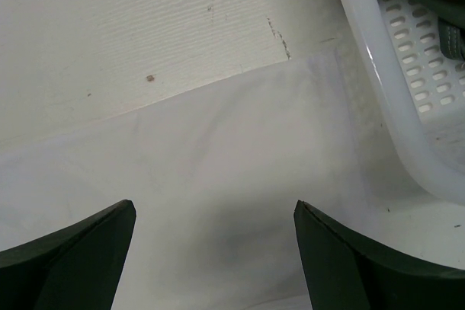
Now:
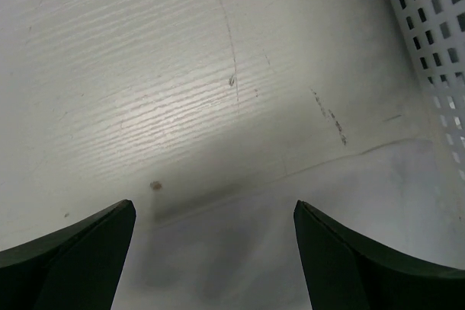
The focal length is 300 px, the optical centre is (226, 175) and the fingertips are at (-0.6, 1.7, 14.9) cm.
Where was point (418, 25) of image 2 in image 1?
out of view
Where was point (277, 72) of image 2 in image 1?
[241, 2]
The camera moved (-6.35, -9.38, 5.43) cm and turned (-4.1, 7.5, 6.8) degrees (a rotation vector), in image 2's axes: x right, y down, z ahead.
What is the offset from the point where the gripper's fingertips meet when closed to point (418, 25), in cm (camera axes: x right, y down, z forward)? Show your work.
In image 1: out of view, so can't triangulate
Depth ≈ 13.9 cm
Right of the camera ≈ 9.0 cm
Down from the camera ≈ -7.1 cm
From the fingertips = (right, down, depth) - fingertips = (9.0, -7.1, 13.9) - (-0.6, 1.7, 14.9) = (9.6, -8.8, -1.0) cm
Between the fingers? no
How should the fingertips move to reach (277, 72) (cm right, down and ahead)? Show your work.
In image 1: (241, 2)
Lens distortion: small
Without the rotation = (241, 2) rotated by (4.1, -7.5, -6.8) degrees = (178, -27)
Parallax in x = 178 - 277 = -99 px
Pixels from centre = 178 - 226 = -48 px
Depth = (focal length · move right - pixels from centre · move ahead) / parallax = (300 · (-6.35) - (-48) · 5.43) / (-99) = (-1905 - (-260.64)) / (-99) = -1644.36 / (-99) = 16.6 cm
Right of the camera = (x - centre x) · depth / focal length = (277 - 226) · 16.6 / 300 = 2.8 cm
Down from the camera = (y - centre y) · depth / focal length = (72 - 175) · 16.6 / 300 = -5.7 cm
From the fingertips = (right, down, depth) - fingertips = (2.8, -5.7, 16.6) - (-0.6, 1.7, 14.9) = (3.4, -7.4, 1.7) cm
Between the fingers? no
